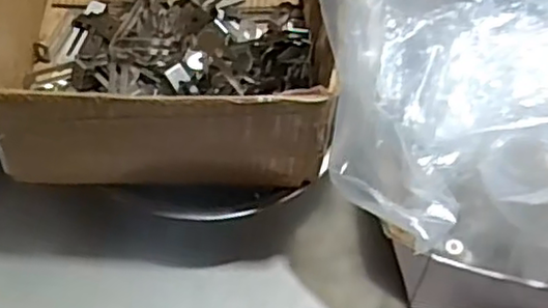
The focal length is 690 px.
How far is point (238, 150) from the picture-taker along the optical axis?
0.485m

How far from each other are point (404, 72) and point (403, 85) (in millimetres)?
12

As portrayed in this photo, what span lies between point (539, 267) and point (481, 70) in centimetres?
14.8

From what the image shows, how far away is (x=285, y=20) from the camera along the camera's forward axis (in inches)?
24.50

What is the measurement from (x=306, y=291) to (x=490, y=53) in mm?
234

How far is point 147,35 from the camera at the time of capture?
586 millimetres

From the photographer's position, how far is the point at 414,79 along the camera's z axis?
55.0 centimetres

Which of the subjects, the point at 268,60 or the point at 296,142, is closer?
the point at 296,142

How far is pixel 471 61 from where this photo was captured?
55.6 centimetres

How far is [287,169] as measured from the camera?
1.692ft

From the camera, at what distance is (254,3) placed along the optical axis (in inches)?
24.89

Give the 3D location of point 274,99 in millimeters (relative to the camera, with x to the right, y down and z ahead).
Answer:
(-1, -35, 445)

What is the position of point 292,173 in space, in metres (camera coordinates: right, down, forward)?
(0.013, 0.014, 0.526)

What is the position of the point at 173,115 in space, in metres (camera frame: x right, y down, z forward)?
(-0.065, -0.025, 0.442)

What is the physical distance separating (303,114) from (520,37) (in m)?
0.209

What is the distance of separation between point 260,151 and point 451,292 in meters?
0.195

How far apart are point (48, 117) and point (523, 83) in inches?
13.78

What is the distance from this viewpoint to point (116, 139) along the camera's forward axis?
0.477 metres

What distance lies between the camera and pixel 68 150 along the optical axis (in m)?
0.491
